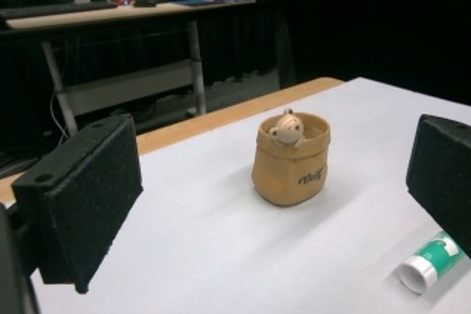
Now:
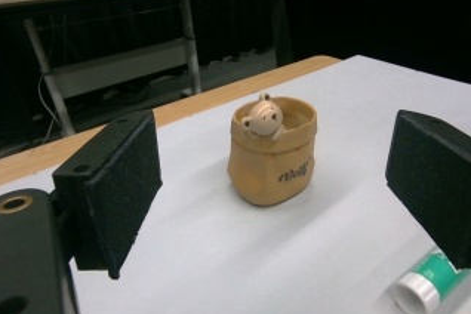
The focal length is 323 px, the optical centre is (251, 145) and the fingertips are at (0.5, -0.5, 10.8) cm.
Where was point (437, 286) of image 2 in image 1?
[435, 265]
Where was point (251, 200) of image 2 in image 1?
[273, 201]
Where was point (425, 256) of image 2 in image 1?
[426, 244]
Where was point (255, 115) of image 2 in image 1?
[281, 126]
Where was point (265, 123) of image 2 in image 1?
[290, 133]
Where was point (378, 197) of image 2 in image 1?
[384, 198]
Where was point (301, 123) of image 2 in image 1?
[317, 135]
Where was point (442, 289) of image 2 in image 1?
[439, 268]
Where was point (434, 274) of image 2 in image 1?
[432, 256]
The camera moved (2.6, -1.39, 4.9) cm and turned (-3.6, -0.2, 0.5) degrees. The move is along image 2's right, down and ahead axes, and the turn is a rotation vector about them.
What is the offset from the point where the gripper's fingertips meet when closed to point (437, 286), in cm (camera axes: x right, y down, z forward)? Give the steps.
Same point in image 1: (435, 265)
Lens distortion: small
Corrected for the turn = (435, 265) rotated by (3.6, 0.2, -0.5) degrees = (434, 241)
Parallax in y = 241 - 286 = -45 px
Pixels from centre = 241 - 145 = 96 px
Depth = (focal length * move down - pixels from centre * move ahead) / parallax = (323 * (-1.39) - 96 * 4.9) / (-45) = (-448.97 - 470.4) / (-45) = -919.37 / (-45) = 20.4 cm
Right of the camera ~ 11.9 cm
Down from the camera ~ 9.0 cm
From the fingertips = (right, down, depth) - fingertips = (11.9, 9.0, 20.4) - (0.5, -0.5, 10.8) = (11.4, 9.5, 9.6) cm
Between the fingers? no
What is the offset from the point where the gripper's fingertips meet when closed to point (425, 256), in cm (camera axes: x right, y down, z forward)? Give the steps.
Same point in image 1: (426, 244)
Lens distortion: small
Corrected for the turn = (426, 244) rotated by (3.6, 0.2, -0.5) degrees = (425, 221)
Parallax in y = 221 - 256 = -35 px
Pixels from centre = 221 - 145 = 76 px
Depth = (focal length * move down - pixels from centre * move ahead) / parallax = (323 * (-1.39) - 76 * 4.9) / (-35) = (-448.97 - 372.4) / (-35) = -821.37 / (-35) = 23.5 cm
Right of the camera ~ 12.8 cm
Down from the camera ~ 8.2 cm
From the fingertips = (right, down, depth) - fingertips = (12.8, 8.2, 23.5) - (0.5, -0.5, 10.8) = (12.3, 8.7, 12.7) cm
Between the fingers? no
